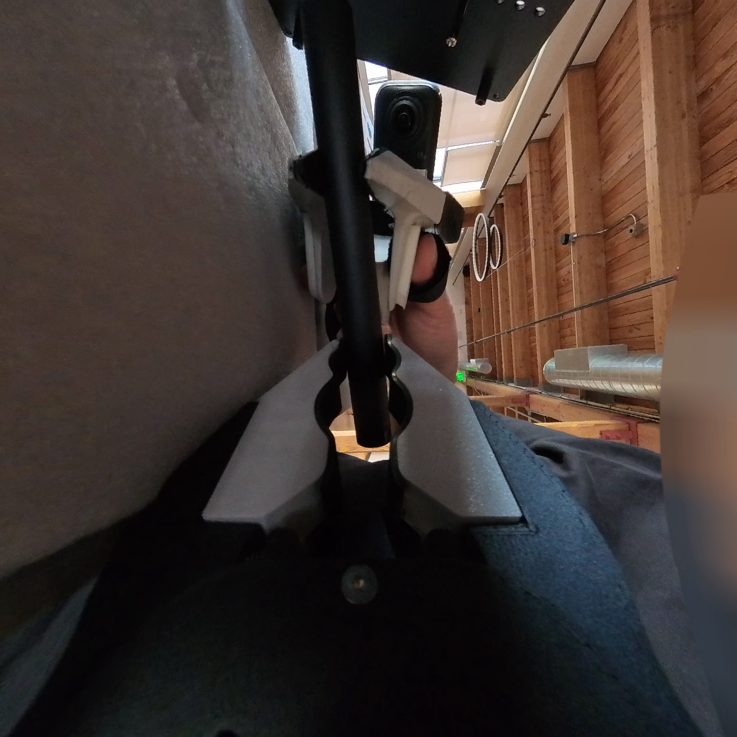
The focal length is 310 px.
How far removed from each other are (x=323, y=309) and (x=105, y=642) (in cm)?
19.4

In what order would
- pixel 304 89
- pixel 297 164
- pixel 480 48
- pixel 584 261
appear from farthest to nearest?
pixel 584 261, pixel 304 89, pixel 480 48, pixel 297 164

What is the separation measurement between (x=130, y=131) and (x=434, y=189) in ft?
0.35

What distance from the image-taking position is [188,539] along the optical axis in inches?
2.38

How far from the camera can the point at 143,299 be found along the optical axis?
68 mm

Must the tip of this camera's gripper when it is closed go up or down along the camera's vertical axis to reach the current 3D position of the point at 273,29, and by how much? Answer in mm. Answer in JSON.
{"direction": "up", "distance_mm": 154}

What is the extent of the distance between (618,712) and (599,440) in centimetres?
32.5

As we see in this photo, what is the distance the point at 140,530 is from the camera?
0.06 m

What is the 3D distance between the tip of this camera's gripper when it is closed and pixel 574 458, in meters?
0.24

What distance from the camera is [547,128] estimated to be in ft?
14.76

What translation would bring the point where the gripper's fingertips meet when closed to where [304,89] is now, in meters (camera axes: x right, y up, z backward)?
(-0.042, 0.168, -0.050)

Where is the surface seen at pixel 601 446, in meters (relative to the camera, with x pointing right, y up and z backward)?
(0.216, -0.073, -0.287)

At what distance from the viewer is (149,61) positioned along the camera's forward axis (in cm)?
7.3

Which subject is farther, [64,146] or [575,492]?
[575,492]

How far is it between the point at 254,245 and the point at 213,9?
0.07 m

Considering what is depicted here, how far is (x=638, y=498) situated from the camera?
22.5 centimetres

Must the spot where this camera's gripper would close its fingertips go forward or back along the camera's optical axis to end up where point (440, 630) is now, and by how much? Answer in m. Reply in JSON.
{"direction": "back", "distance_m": 0.108}

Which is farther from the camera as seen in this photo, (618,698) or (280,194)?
(280,194)

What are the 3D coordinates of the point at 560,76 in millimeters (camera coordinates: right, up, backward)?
(2257, 3441, -3640)

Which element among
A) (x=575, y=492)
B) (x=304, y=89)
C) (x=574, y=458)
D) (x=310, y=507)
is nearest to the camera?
(x=310, y=507)

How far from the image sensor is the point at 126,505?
0.06 m

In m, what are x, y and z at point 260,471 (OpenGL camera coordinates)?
(-0.026, -0.024, -0.073)

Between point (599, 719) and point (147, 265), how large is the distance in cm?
10.6

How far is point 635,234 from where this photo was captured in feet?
10.19

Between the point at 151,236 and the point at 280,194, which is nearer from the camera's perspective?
the point at 151,236

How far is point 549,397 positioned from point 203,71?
4.77 m

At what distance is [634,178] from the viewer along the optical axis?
3143 mm
